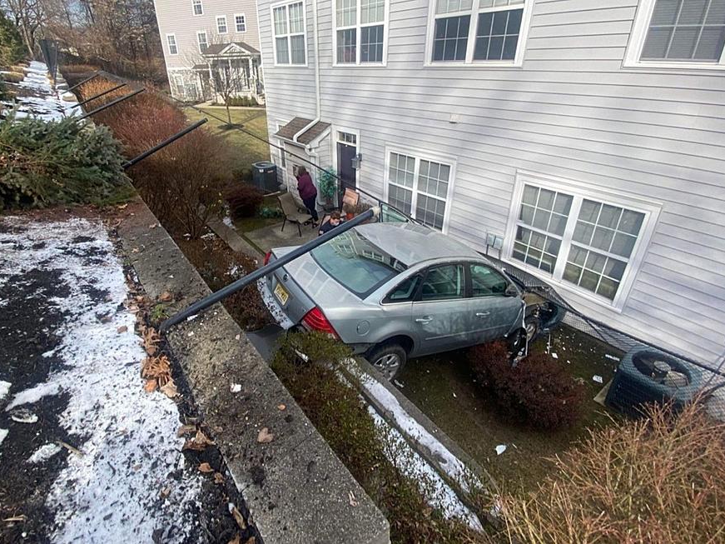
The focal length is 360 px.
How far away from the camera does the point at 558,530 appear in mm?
1753

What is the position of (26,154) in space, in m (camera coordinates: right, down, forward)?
(-3.72, -1.30, 3.99)

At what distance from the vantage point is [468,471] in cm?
273

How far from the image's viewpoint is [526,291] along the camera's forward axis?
5.91m

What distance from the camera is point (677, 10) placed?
410 centimetres

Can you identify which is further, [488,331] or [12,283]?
[488,331]

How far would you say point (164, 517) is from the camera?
1.50 m

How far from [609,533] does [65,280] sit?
4.06 meters

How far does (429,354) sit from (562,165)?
3553mm

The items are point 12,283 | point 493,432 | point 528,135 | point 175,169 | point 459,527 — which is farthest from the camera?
point 175,169

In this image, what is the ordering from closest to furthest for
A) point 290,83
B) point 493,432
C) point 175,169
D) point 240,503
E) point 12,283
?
point 240,503
point 12,283
point 493,432
point 175,169
point 290,83

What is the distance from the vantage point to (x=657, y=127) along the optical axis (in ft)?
14.7

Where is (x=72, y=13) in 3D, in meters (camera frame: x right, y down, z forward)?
(-28.74, -25.55, 35.63)

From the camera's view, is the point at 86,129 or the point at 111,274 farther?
the point at 86,129

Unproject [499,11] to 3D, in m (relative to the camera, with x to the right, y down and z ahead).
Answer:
(2.12, -4.05, 5.56)

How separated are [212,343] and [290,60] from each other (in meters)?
10.3

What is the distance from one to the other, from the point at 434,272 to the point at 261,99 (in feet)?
103

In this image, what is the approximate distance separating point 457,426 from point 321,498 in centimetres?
312

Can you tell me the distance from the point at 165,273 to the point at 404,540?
2698mm

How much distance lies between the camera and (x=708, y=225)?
14.3ft

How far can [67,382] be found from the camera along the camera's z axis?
2.07 m

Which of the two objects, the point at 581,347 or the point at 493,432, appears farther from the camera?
the point at 581,347

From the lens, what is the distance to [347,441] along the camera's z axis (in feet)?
7.96
